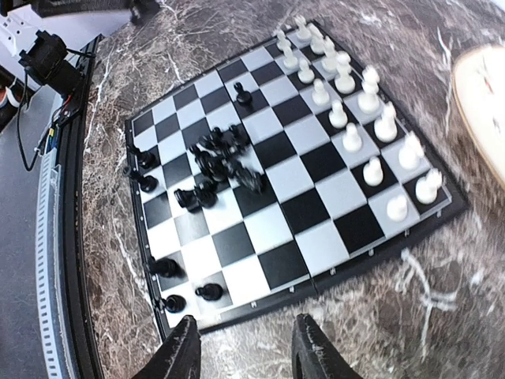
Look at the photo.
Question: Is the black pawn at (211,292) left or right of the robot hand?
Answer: left

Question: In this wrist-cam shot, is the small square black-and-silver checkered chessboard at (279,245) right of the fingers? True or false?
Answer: True.

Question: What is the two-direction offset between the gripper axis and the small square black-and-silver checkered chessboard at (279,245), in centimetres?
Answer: right by 2.6 / down by 4.0

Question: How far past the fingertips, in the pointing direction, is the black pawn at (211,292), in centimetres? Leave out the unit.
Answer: 8.5

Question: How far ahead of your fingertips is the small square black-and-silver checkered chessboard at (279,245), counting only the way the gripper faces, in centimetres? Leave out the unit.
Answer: 10.6

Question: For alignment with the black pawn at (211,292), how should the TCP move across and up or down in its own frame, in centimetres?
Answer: left by 2.7 / down by 7.2

